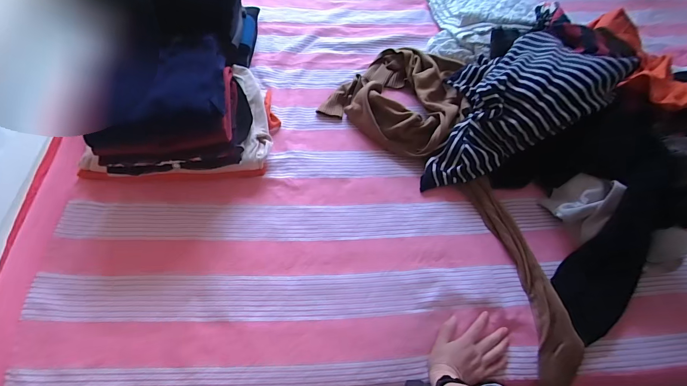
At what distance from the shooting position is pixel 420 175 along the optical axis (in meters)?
0.807

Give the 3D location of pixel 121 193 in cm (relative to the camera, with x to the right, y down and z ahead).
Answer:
(-47.8, 0.2, 73.2)

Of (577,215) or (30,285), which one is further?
(577,215)

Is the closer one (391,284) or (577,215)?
(391,284)

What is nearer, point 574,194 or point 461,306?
point 461,306

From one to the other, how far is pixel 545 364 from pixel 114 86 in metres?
0.946

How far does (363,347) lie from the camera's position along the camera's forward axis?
648 mm

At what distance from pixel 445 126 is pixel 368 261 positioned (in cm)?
37.2

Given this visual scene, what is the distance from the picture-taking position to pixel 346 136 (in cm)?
87.5

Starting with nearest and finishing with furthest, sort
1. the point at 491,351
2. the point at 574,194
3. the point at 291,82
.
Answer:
the point at 491,351
the point at 574,194
the point at 291,82

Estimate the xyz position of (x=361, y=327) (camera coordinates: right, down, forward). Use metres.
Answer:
(0.034, 0.260, 0.656)

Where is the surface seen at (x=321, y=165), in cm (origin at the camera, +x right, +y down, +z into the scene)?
(-5.3, -6.6, 82.2)

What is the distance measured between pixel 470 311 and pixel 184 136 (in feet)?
2.161

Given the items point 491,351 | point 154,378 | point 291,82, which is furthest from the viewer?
point 291,82

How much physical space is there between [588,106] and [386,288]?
1.875ft

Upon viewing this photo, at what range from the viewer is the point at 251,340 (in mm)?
634

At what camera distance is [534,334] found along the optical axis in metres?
0.656

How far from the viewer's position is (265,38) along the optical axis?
1042 millimetres

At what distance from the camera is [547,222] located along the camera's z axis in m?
0.775

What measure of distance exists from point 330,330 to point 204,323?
0.238m

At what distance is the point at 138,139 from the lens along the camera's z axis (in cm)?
66.1

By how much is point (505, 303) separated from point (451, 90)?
57.0 centimetres

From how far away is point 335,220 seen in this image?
763 mm
